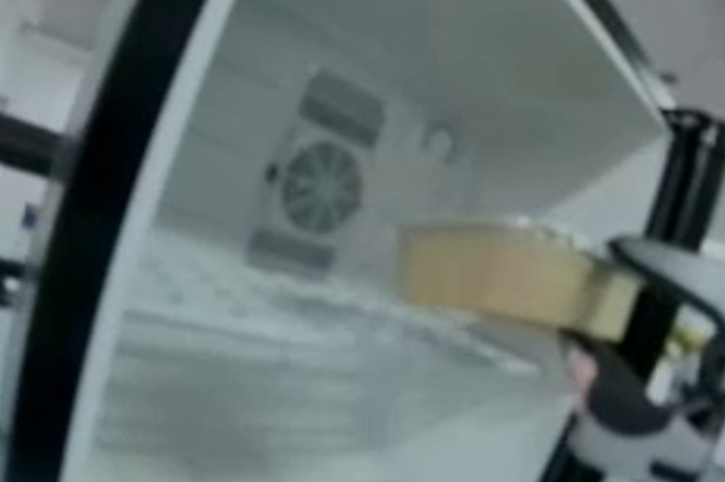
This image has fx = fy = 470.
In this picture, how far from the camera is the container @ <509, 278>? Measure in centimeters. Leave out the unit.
21.4
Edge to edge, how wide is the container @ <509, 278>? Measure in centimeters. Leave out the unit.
4.7
